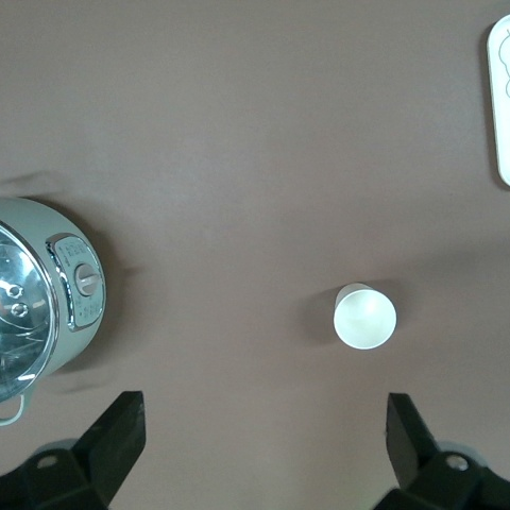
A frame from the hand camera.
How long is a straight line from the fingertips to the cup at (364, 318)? about 34.7cm
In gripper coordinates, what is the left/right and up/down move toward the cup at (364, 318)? right: 9.8cm / down: 3.7cm
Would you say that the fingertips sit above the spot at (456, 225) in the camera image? no
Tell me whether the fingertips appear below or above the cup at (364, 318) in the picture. below
